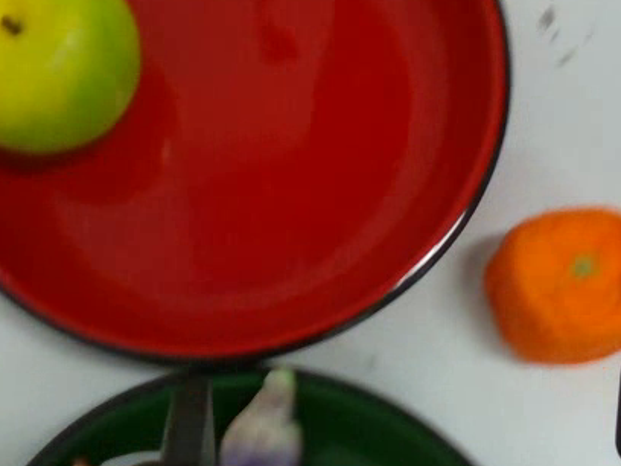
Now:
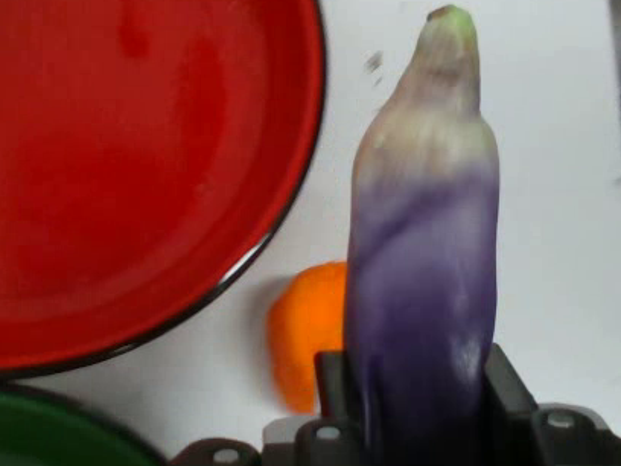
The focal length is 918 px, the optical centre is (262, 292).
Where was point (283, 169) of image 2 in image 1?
[479, 126]
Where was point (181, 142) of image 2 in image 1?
[370, 120]
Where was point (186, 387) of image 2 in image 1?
[413, 354]
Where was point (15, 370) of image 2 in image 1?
[258, 352]
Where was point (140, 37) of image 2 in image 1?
[315, 29]
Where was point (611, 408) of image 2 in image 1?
out of view
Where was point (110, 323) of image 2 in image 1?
[335, 301]
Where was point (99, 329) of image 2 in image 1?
[327, 308]
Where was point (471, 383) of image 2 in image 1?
out of view
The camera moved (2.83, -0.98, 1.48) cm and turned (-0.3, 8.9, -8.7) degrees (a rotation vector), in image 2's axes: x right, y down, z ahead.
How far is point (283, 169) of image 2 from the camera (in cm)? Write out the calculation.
Same point in image 1: (479, 126)
Lens distortion: small
Corrected for the turn = (479, 126) rotated by (0.3, -8.9, 8.7) degrees = (355, 149)
Parallax in x = 355 − 283 = 72 px
Pixels from centre = 355 − 262 = 93 px
Depth = (focal length × move right − pixels from centre × move ahead) / parallax = (918 × 2.83 − 93 × 1.48) / 72 = (2597.94 − 137.64) / 72 = 2460.3 / 72 = 34.2 cm
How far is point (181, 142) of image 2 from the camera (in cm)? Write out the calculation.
Same point in image 1: (370, 120)
Lens distortion: small
Corrected for the turn = (370, 120) rotated by (0.3, -8.9, 8.7) degrees = (252, 124)
Parallax in x = 252 − 181 = 71 px
Pixels from centre = 252 − 262 = -10 px
Depth = (focal length × move right − pixels from centre × move ahead) / parallax = (918 × 2.83 − (-10) × 1.48) / 71 = (2597.94 − (-14.8)) / 71 = 2612.74 / 71 = 36.8 cm
